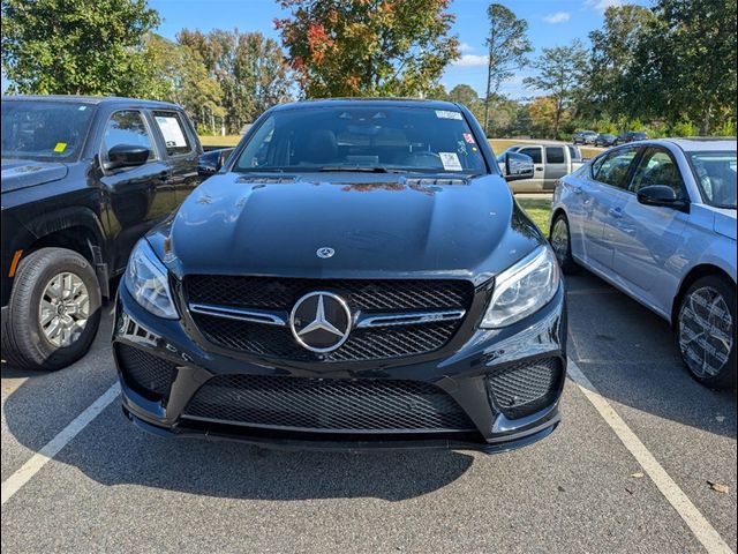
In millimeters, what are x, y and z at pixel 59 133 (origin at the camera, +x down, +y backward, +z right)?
(-1106, -4176, -2385)

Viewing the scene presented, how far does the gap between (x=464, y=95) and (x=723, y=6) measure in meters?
32.3

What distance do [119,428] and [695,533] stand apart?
8.87ft

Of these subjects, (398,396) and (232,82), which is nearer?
(398,396)

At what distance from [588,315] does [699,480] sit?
7.95 ft

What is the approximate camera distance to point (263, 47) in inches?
2473

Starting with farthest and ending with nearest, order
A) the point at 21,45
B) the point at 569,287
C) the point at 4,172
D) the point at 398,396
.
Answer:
the point at 21,45 > the point at 569,287 > the point at 4,172 > the point at 398,396

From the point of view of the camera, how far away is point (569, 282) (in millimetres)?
5848

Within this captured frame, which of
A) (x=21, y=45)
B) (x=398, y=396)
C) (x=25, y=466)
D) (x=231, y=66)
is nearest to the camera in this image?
(x=398, y=396)

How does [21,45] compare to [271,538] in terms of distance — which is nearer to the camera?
[271,538]

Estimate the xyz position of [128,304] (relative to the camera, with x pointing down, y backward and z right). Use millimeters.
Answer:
(114, -2283, -1013)

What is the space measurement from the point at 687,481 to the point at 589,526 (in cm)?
64

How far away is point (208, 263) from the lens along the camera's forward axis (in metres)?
2.11

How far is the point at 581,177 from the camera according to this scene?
19.3ft

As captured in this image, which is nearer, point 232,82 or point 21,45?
point 21,45

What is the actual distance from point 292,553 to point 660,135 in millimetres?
2790

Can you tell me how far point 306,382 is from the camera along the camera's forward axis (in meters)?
2.02

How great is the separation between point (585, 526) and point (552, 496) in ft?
0.68

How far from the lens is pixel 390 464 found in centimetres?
257

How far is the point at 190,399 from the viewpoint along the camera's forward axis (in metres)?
2.11

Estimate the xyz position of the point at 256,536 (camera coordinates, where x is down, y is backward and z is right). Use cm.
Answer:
(102, -213, -44)

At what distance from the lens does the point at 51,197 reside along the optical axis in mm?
3434

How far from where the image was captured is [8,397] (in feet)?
10.3
